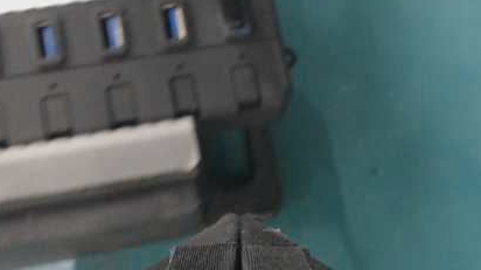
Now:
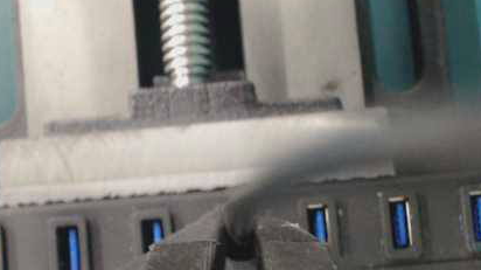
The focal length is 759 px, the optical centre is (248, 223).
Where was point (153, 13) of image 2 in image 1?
out of view
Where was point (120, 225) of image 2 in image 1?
out of view
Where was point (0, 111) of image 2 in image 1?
out of view
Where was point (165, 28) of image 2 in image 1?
out of view
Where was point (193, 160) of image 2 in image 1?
out of view
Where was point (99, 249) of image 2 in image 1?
out of view
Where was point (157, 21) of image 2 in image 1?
out of view
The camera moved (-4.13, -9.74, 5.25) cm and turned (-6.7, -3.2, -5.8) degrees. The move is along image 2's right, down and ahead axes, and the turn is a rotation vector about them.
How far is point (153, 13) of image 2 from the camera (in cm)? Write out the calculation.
Match in image 1: out of view, so can't triangulate
Depth ≈ 23.6 cm
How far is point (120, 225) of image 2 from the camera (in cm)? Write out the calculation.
Match in image 1: out of view, so can't triangulate
Depth ≈ 18.9 cm
